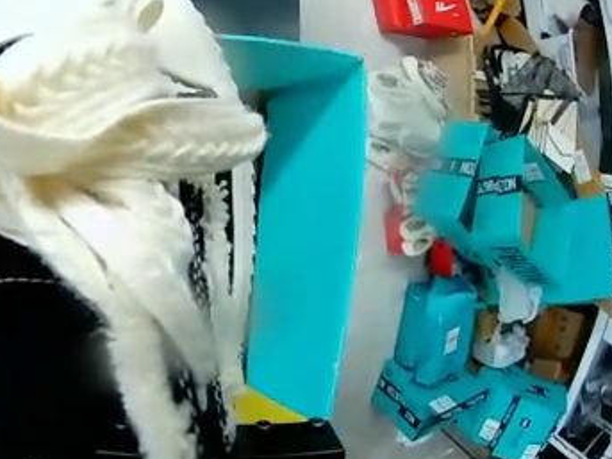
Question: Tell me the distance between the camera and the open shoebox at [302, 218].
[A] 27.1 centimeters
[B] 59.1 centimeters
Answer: A

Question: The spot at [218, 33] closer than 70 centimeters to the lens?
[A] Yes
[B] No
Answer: A

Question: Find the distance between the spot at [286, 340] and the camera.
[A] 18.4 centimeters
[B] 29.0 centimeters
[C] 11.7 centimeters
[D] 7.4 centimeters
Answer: B

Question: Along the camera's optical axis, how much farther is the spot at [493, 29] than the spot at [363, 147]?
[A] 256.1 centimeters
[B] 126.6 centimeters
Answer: B

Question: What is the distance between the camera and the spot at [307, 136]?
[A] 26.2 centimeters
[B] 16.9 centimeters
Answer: A

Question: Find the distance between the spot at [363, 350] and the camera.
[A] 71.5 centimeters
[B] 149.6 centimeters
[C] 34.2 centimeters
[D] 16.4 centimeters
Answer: B

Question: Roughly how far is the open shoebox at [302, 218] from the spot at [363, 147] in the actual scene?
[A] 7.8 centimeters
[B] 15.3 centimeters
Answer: A

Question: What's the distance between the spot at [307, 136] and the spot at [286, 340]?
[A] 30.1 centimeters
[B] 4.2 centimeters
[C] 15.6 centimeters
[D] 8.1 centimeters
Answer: C

